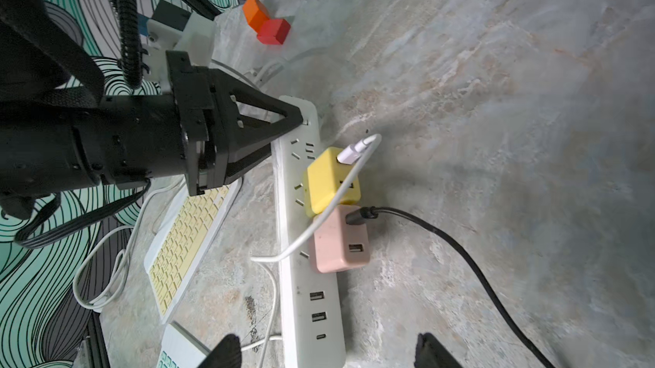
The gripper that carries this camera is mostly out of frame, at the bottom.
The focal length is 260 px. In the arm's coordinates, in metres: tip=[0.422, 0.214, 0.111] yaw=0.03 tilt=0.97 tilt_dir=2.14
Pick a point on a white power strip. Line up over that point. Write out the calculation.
White power strip: at (306, 291)
Spot straight below the gripper: (421, 323)
Gap right in the image ~ -0.067 m
Gap up in the image ~ 0.019 m
Image right, in the arm's axes = (cos(yaw), sin(yaw)) = (cos(0.03), sin(0.03)) = (1.000, 0.030)
Image up, in the arm's axes = (-sin(yaw), cos(yaw)) = (-0.030, 1.000)
Move = gap right * image right + gap up * image up = -0.067 * (1.000, 0.030) + 0.019 * (-0.030, 1.000) = (-0.068, 0.017) m
Target = tip + move = (0.422, 0.214) + (-0.068, 0.017) = (0.354, 0.231) m
Distance to move = sqrt((-0.068)**2 + 0.017**2) = 0.070 m
Lined up already (within 0.02 m)? 0.070 >= 0.02, so no
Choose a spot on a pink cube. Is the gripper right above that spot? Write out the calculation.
Pink cube: at (341, 240)
Spot straight below the gripper: (421, 323)
Gap right in the image ~ -0.034 m
Gap up in the image ~ 0.051 m
Image right, in the arm's axes = (cos(yaw), sin(yaw)) = (cos(0.03), sin(0.03)) = (1.000, 0.030)
Image up, in the arm's axes = (-sin(yaw), cos(yaw)) = (-0.030, 1.000)
Move = gap right * image right + gap up * image up = -0.034 * (1.000, 0.030) + 0.051 * (-0.030, 1.000) = (-0.036, 0.050) m
Target = tip + move = (0.422, 0.214) + (-0.036, 0.050) = (0.386, 0.264) m
Distance to move = sqrt((-0.036)**2 + 0.050**2) = 0.062 m
Lined up (within 0.02 m)? 0.062 >= 0.02, so no
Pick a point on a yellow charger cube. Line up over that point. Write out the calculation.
Yellow charger cube: at (330, 183)
Spot straight below the gripper: (421, 323)
Gap right in the image ~ -0.036 m
Gap up in the image ~ 0.087 m
Image right, in the arm's axes = (cos(yaw), sin(yaw)) = (cos(0.03), sin(0.03)) = (1.000, 0.030)
Image up, in the arm's axes = (-sin(yaw), cos(yaw)) = (-0.030, 1.000)
Move = gap right * image right + gap up * image up = -0.036 * (1.000, 0.030) + 0.087 * (-0.030, 1.000) = (-0.039, 0.086) m
Target = tip + move = (0.422, 0.214) + (-0.039, 0.086) = (0.383, 0.300) m
Distance to move = sqrt((-0.039)**2 + 0.086**2) = 0.094 m
Lined up already (within 0.02 m)? 0.094 >= 0.02, so no
